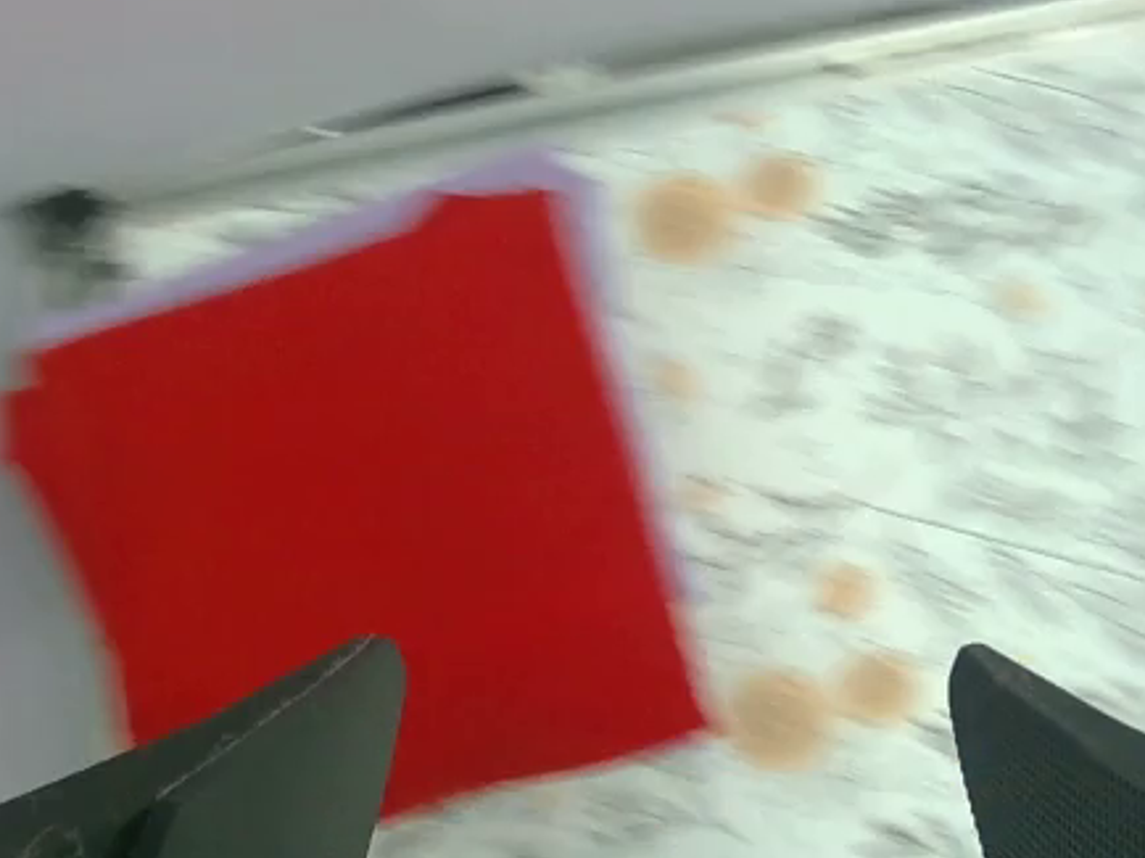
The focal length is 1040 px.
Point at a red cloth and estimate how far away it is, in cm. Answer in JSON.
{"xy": [365, 442], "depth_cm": 38.6}
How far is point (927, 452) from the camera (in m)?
0.40
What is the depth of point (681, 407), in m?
0.41
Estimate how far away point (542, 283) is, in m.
0.39
